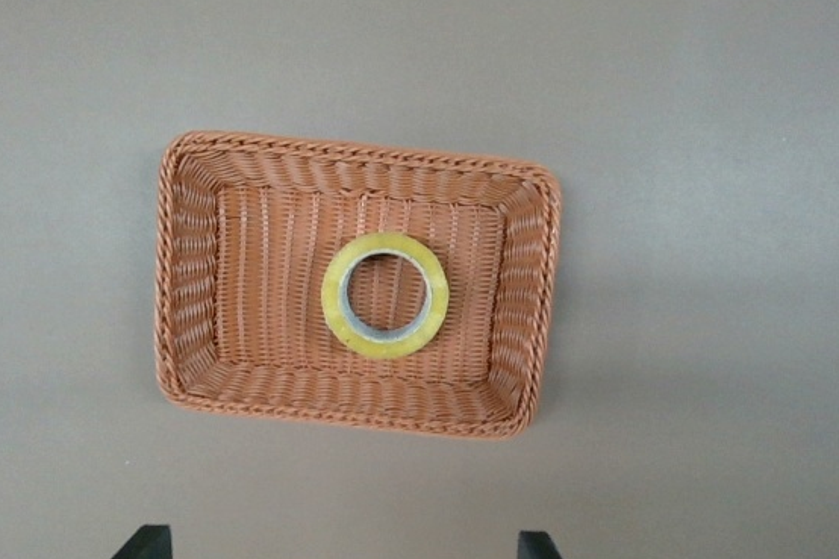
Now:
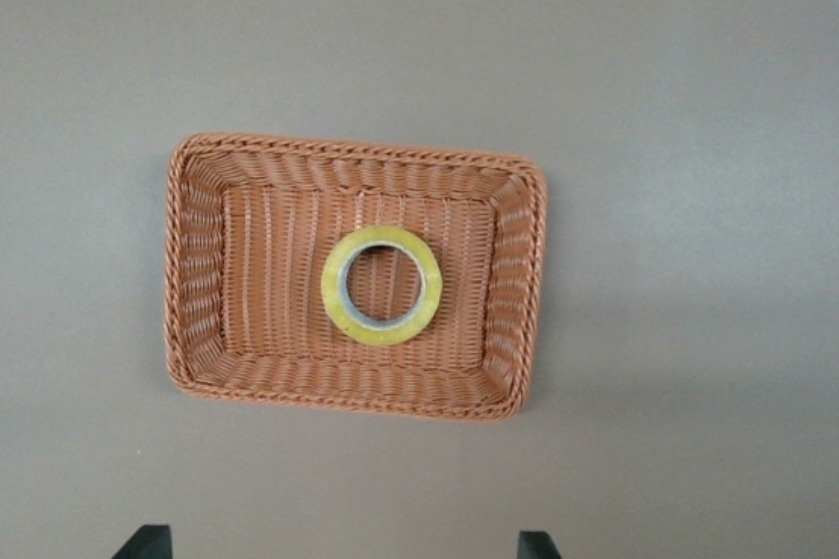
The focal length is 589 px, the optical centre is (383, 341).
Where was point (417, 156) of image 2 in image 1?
[425, 160]
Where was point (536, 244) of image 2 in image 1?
[549, 255]
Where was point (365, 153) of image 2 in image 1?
[370, 156]
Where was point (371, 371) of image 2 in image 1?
[372, 384]
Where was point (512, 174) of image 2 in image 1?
[525, 181]
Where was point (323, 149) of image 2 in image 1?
[325, 150]
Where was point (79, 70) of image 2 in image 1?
[64, 59]
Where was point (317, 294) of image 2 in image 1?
[316, 302]
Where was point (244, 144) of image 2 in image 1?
[241, 144]
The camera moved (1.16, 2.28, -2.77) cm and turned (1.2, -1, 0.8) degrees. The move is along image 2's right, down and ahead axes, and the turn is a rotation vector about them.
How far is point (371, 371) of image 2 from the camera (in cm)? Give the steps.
In image 1: (372, 384)
Lens distortion: small
Without the rotation = (372, 384) rotated by (-1.2, 1, -0.8) degrees = (383, 396)
Disparity in y = 396 - 371 = 25 px
Pixels from centre = 396 - 341 = 55 px
Depth = (focal length · move down - pixels from centre · move ahead) / disparity = (589 · 2.28 - 55 · (-2.77)) / 25 = (1342.92 - (-152.35)) / 25 = 1495.27 / 25 = 59.8 cm
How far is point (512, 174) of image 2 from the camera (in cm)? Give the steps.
In image 1: (525, 181)
Lens distortion: small
Without the rotation = (525, 181) rotated by (-1.2, 1, -0.8) degrees = (533, 191)
Disparity in x = 533 - 512 = 21 px
Pixels from centre = 533 - 383 = 150 px
Depth = (focal length · move right - pixels from centre · move ahead) / disparity = (589 · 1.16 - 150 · (-2.77)) / 21 = (683.24 - (-415.5)) / 21 = 1098.74 / 21 = 52.3 cm
